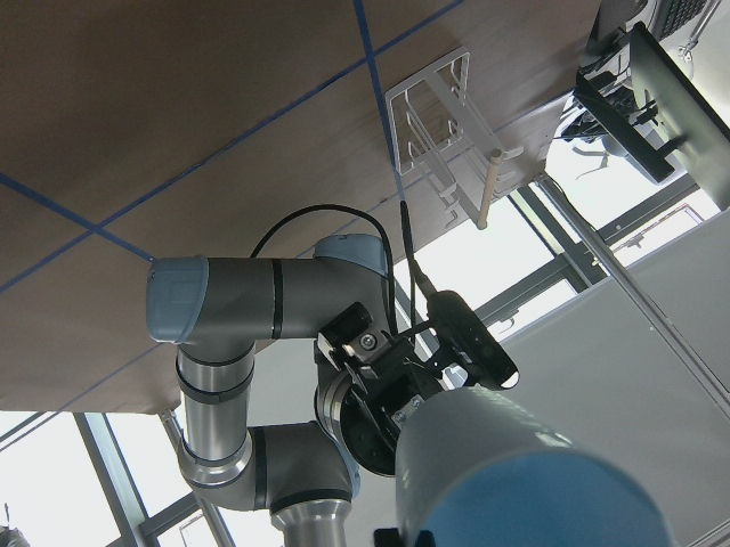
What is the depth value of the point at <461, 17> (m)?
~0.680 meters

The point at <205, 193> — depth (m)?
~0.701 meters

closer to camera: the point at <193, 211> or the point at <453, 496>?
the point at <453, 496>

